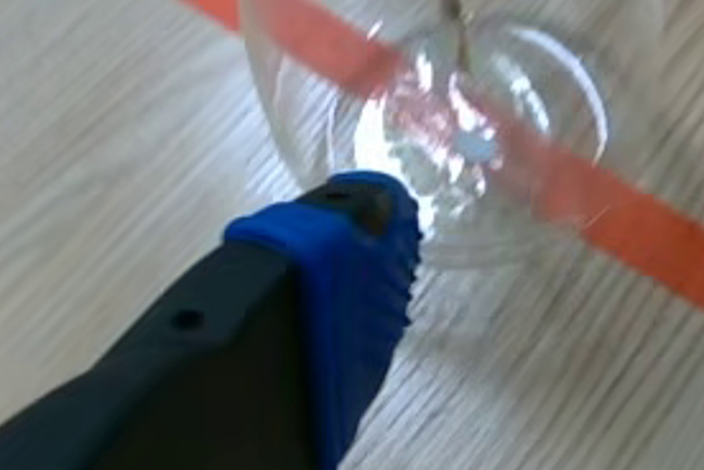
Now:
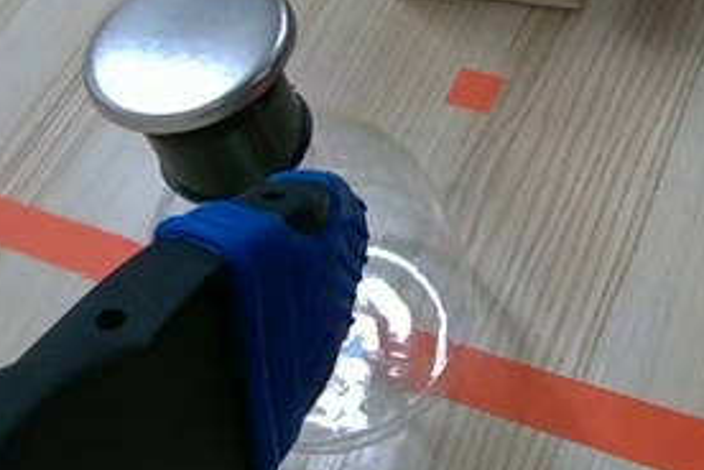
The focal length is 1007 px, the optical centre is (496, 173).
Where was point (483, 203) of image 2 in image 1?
[676, 12]
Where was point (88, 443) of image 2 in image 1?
on the gripper
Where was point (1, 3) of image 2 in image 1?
out of view
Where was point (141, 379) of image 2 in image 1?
on the gripper
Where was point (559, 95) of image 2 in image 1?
out of view
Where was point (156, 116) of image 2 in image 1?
out of view
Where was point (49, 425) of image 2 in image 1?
on the gripper
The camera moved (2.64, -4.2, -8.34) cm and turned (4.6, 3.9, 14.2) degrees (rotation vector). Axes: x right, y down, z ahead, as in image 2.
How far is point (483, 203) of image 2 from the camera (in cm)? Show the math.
In image 1: (676, 12)
Lens distortion: small
Without the rotation = (676, 12) rotated by (-4.6, -3.9, -14.2) degrees = (571, 64)
Shift in y = 64 - 203 = -139 px
Pixels from centre = 64 - 173 = -109 px
Depth = (focal length × move down - pixels from centre × move ahead) / shift = (1007 × (-4.2) - (-109) × (-8.34)) / (-139) = (-4229.4 - 909.06) / (-139) = -5138.46 / (-139) = 37.0 cm
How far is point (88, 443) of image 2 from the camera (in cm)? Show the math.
In image 1: it moves with the camera, so can't triangulate
Depth by eye ≈ 8.5 cm
